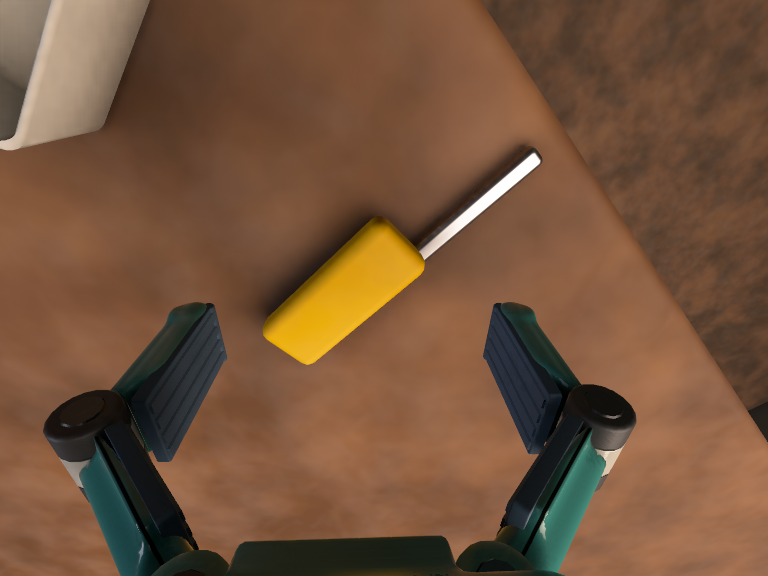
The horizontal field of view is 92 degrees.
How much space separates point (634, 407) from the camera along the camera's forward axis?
25.7 centimetres

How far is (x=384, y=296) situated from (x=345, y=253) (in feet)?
0.094

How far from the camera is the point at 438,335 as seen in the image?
8.56 inches

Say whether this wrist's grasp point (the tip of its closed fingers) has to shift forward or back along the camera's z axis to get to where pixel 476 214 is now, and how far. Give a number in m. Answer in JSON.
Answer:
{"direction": "forward", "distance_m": 0.036}

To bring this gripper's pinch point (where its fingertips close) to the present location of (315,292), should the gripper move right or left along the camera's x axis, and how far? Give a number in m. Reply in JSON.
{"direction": "left", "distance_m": 0.023}

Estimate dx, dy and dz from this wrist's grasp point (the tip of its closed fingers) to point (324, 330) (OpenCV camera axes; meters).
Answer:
(-0.021, 0.007, 0.055)

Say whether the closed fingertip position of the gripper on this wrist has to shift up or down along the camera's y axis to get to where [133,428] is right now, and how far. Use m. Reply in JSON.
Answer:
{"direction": "down", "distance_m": 0.020}

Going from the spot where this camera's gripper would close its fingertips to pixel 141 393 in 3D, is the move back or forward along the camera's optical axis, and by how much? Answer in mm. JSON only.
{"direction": "back", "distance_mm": 45}

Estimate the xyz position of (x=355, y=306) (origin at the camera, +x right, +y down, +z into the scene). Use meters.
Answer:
(-0.014, 0.009, 0.183)

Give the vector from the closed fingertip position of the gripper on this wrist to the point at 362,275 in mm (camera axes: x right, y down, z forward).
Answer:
(0, -21, 39)

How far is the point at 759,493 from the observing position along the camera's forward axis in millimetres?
321

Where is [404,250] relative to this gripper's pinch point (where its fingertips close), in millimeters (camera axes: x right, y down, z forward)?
(19, -32, 35)

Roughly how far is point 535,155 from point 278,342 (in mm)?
151

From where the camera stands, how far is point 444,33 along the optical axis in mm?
142

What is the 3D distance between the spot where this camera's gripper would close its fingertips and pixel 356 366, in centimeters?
9.8

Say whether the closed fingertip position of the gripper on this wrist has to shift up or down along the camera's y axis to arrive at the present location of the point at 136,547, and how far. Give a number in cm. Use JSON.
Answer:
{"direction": "down", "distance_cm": 3.2}

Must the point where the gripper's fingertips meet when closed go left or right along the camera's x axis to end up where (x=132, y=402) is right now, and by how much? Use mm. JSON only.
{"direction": "left", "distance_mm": 51}

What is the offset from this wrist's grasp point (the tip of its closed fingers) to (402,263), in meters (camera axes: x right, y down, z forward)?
(0.018, -0.026, 0.037)

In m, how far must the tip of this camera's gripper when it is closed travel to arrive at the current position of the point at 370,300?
0.047

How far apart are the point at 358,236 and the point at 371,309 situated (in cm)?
3.8
